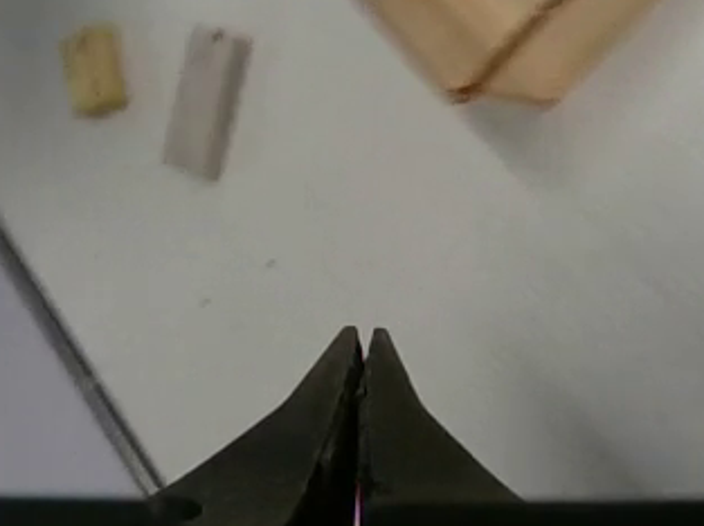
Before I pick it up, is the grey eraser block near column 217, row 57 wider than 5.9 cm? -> no
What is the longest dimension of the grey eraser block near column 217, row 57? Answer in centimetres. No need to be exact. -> 5 cm
